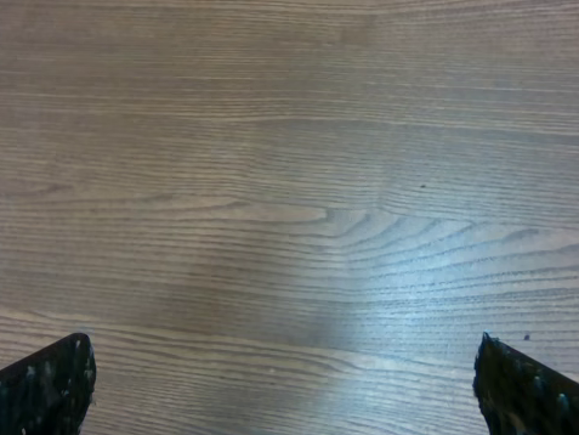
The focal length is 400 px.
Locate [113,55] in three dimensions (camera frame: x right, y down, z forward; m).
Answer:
(-0.187, -0.172, 0.416)

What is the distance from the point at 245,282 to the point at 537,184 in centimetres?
27.8

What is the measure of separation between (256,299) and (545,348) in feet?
0.806

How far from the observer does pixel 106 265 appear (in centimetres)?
36.6

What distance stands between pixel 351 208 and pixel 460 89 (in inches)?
6.29

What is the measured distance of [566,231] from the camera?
34.4 centimetres

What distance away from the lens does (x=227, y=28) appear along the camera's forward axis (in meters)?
0.414

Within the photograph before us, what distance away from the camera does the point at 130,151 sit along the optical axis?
0.390m

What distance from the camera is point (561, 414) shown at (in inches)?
2.62

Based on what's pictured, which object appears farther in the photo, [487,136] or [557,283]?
[487,136]

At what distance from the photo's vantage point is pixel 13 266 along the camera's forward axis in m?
0.372

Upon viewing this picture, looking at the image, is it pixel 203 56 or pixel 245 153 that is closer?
pixel 245 153

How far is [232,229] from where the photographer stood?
0.365 m

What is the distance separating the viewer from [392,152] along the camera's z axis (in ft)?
1.216

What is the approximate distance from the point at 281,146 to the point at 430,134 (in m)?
0.142

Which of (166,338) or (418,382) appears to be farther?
(166,338)

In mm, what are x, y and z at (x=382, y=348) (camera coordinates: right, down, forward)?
(79, 110, 333)

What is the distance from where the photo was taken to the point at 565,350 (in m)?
0.323

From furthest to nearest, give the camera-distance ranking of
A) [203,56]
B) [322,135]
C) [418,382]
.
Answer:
[203,56] > [322,135] > [418,382]

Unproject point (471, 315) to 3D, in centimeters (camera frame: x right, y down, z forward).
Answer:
(15.5, 8.3, 33.4)

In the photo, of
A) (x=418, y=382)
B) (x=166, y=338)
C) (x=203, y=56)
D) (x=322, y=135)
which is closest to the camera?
(x=418, y=382)

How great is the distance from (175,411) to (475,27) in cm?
45.9

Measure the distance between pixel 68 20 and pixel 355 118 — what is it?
0.333 metres
